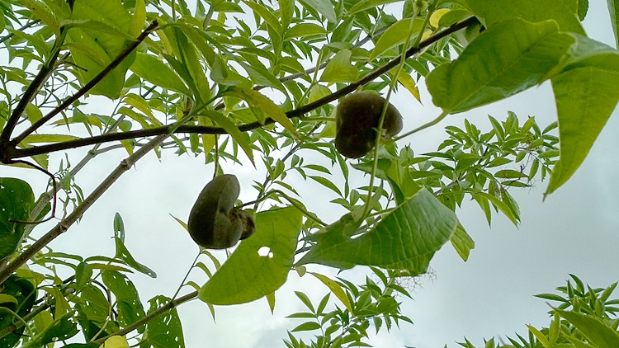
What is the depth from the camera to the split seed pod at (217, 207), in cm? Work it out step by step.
Opposite edges: (221, 174), (221, 249)
Real size across the line of sight ≈ 6.2 cm
Apparent size = 249 - 174 = 75 px
Focal length ≈ 510 px
Depth = focal length · real size / apparent size = 510 · 6.2 / 75 = 42.2 cm
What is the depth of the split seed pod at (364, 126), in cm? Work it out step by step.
Opposite edges: (335, 124), (403, 124)
Real size across the line of sight ≈ 5.1 cm
Apparent size = 403 - 335 = 68 px
Depth = focal length · real size / apparent size = 510 · 5.1 / 68 = 38.2 cm
